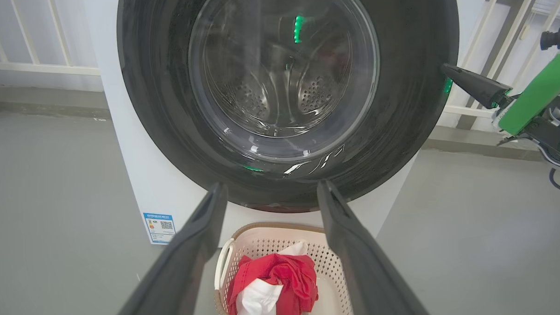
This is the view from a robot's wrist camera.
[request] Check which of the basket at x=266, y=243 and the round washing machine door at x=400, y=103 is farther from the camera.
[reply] The basket.
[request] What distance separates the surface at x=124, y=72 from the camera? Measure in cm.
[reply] 32.6 cm.
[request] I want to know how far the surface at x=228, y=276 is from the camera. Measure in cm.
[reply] 42.9 cm.
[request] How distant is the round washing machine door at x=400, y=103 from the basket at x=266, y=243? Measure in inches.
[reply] 16.3 in.
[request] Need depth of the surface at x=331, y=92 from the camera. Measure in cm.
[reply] 40.2 cm.
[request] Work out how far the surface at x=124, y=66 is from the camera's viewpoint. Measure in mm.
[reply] 320 mm.
